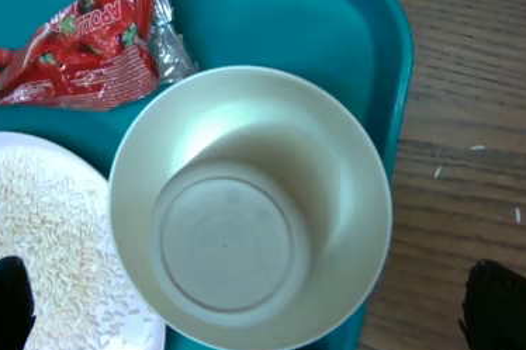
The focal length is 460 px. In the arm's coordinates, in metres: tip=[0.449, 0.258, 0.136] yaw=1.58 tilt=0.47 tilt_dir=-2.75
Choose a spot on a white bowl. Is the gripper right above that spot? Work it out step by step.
White bowl: pixel (248, 115)
Going straight down, the gripper lands at: (275, 226)
Gap right in the image ~ -0.017 m
Gap up in the image ~ 0.035 m
Image right, in the arm's axes = (cos(yaw), sin(yaw)) = (cos(1.58), sin(1.58)) = (-0.009, 1.000)
Image up, in the arm's axes = (-sin(yaw), cos(yaw)) = (-1.000, -0.009)
Move = gap right * image right + gap up * image up = -0.017 * (-0.009, 1.000) + 0.035 * (-1.000, -0.009) = (-0.035, -0.017) m
New position = tip + move = (0.449, 0.258) + (-0.035, -0.017) = (0.414, 0.241) m
Distance to move = sqrt((-0.035)**2 + (-0.017)**2) = 0.039 m
Lined up (within 0.02 m)? 0.039 >= 0.02, so no
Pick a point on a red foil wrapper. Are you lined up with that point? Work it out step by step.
Red foil wrapper: pixel (89, 61)
Going straight down, the gripper lands at: (275, 226)
Gap right in the image ~ -0.099 m
Gap up in the image ~ 0.062 m
Image right, in the arm's axes = (cos(yaw), sin(yaw)) = (cos(1.58), sin(1.58)) = (-0.009, 1.000)
Image up, in the arm's axes = (-sin(yaw), cos(yaw)) = (-1.000, -0.009)
Move = gap right * image right + gap up * image up = -0.099 * (-0.009, 1.000) + 0.062 * (-1.000, -0.009) = (-0.061, -0.100) m
New position = tip + move = (0.449, 0.258) + (-0.061, -0.100) = (0.388, 0.158) m
Distance to move = sqrt((-0.061)**2 + (-0.100)**2) = 0.117 m
Lined up (within 0.02 m)? 0.117 >= 0.02, so no
